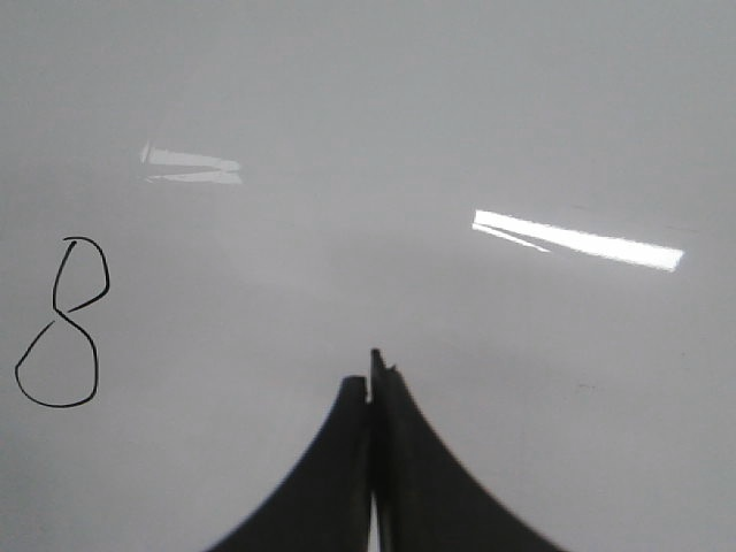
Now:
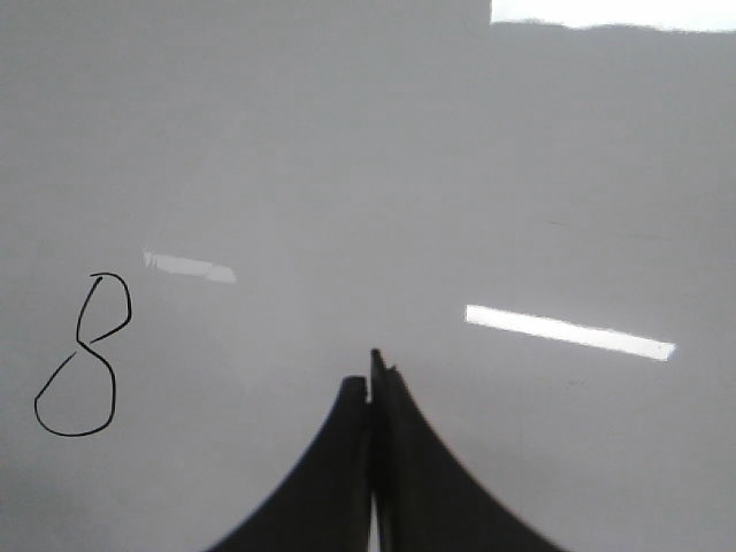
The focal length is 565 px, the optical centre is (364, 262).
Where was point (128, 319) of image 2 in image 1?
[106, 289]
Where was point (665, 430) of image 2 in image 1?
[678, 446]
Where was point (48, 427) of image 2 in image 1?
[31, 396]
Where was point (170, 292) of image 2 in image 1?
[150, 263]
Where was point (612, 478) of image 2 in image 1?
[616, 492]
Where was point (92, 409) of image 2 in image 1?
[75, 381]
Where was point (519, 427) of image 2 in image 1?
[521, 432]
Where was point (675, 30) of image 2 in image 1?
out of view
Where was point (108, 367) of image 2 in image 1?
[89, 339]
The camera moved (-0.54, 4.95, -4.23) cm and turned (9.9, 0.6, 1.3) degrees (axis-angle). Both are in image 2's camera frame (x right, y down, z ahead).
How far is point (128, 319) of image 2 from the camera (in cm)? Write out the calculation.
In image 1: (106, 289)
Lens distortion: small
Without the rotation = (106, 289) rotated by (-9.9, -0.6, -1.3) degrees = (94, 395)
Parallax in y = 395 - 319 = 76 px
Pixels from centre = 395 - 262 = 133 px
Depth = (focal length · move down - pixels from centre · move ahead) / parallax = (565 · 4.95 - 133 · (-4.23)) / 76 = (2796.75 - (-562.59)) / 76 = 3359.34 / 76 = 44.2 cm
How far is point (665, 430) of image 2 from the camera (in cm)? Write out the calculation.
In image 1: (678, 446)
Lens distortion: small
Without the rotation = (678, 446) rotated by (-9.9, -0.6, -1.3) degrees = (699, 552)
Parallax in y = 552 - 430 = 122 px
Pixels from centre = 552 - 262 = 290 px
Depth = (focal length · move down - pixels from centre · move ahead) / parallax = (565 · 4.95 - 290 · (-4.23)) / 122 = (2796.75 - (-1226.7)) / 122 = 4023.45 / 122 = 33.0 cm
